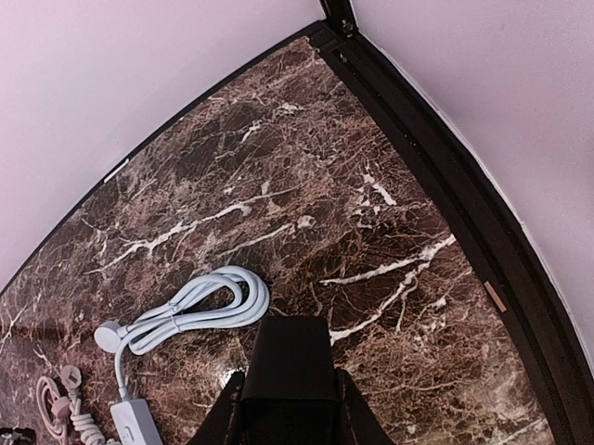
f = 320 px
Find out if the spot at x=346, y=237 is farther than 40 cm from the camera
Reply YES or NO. NO
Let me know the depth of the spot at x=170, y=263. ~33.1 cm
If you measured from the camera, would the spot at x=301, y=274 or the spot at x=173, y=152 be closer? the spot at x=301, y=274
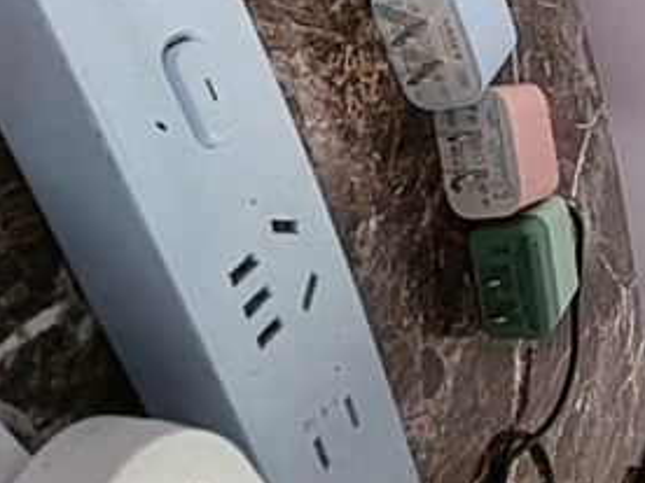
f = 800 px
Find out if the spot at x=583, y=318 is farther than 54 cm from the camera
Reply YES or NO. NO
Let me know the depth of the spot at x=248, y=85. ~13.9 cm
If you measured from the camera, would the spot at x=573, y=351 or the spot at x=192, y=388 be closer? the spot at x=192, y=388
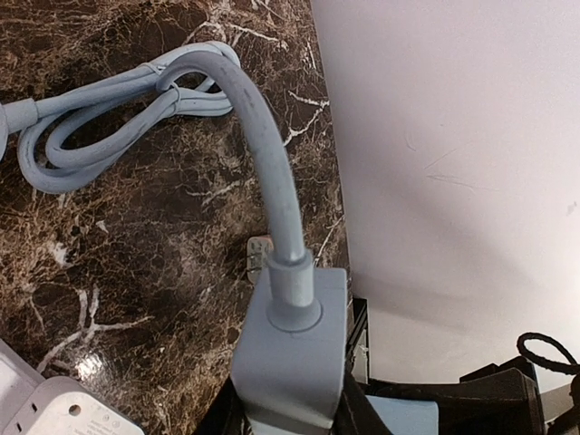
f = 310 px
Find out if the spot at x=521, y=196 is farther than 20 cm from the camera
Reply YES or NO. YES
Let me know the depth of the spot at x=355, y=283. ~62.4 cm
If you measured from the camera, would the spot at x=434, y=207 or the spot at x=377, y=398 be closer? the spot at x=377, y=398
